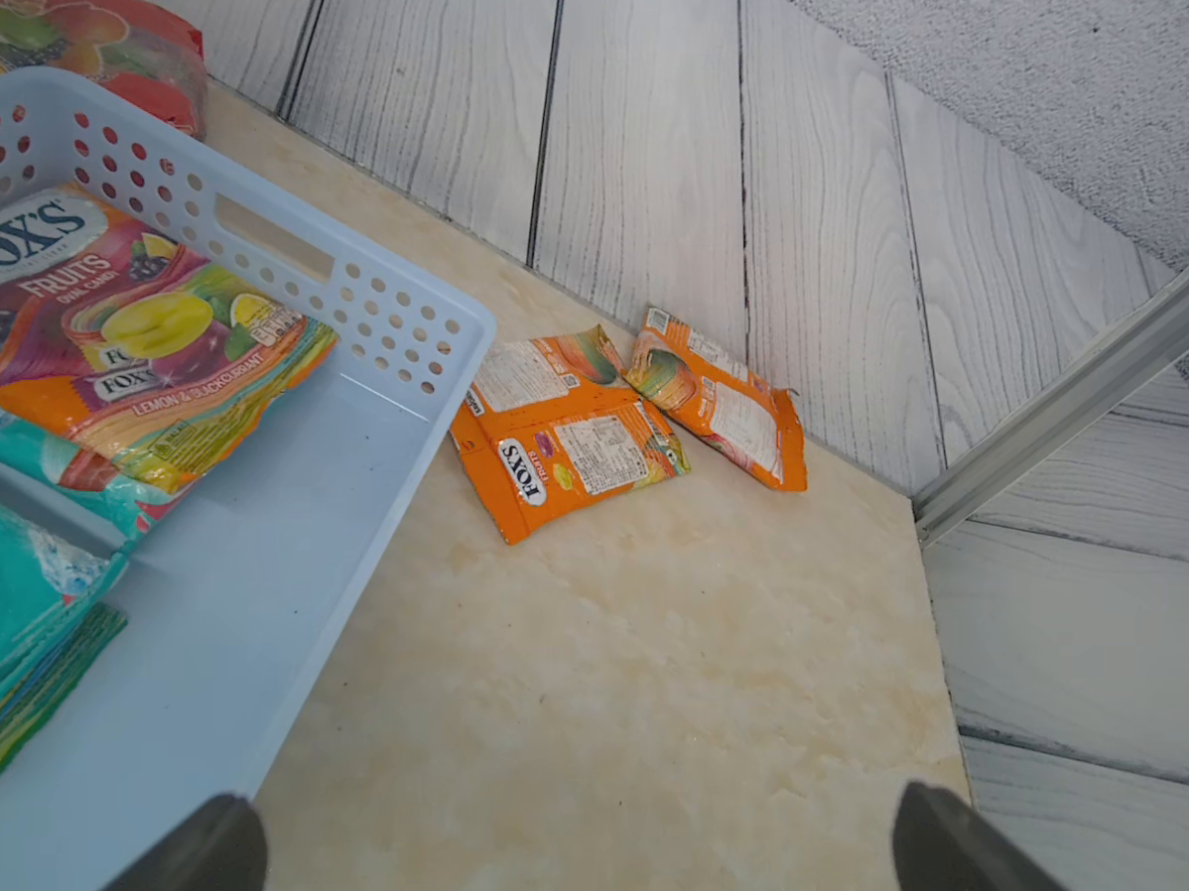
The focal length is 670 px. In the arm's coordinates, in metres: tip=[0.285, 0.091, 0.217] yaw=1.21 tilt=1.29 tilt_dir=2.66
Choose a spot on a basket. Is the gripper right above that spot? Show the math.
Basket: at (242, 584)
Going straight down, the gripper lands: below the picture
Error right in the picture: about -0.077 m
Error up in the picture: about 0.130 m
Picture right, in the arm's axes = (cos(yaw), sin(yaw)) = (cos(1.21), sin(1.21)) = (0.353, 0.936)
Picture up, in the arm's axes = (-sin(yaw), cos(yaw)) = (-0.936, 0.353)
Move = error right * picture right + error up * picture up = -0.077 * (0.353, 0.936) + 0.130 * (-0.936, 0.353) = (-0.149, -0.026) m
New position = tip + move = (0.285, 0.091) + (-0.149, -0.026) = (0.136, 0.065) m
Distance to move = sqrt((-0.149)^2 + (-0.026)^2) = 0.151 m
Lined up (within 0.02 m)? 0.151 >= 0.02, so no
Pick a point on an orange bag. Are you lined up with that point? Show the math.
Orange bag: at (560, 440)
Going straight down, the gripper lands: below the picture
Error right in the picture: about 0.067 m
Error up in the picture: about 0.268 m
Picture right, in the arm's axes = (cos(yaw), sin(yaw)) = (cos(1.21), sin(1.21)) = (0.353, 0.936)
Picture up, in the arm's axes = (-sin(yaw), cos(yaw)) = (-0.936, 0.353)
Move = error right * picture right + error up * picture up = 0.067 * (0.353, 0.936) + 0.268 * (-0.936, 0.353) = (-0.227, 0.157) m
New position = tip + move = (0.285, 0.091) + (-0.227, 0.157) = (0.058, 0.248) m
Distance to move = sqrt((-0.227)^2 + 0.157^2) = 0.276 m
Lined up (within 0.02 m)? 0.276 >= 0.02, so no
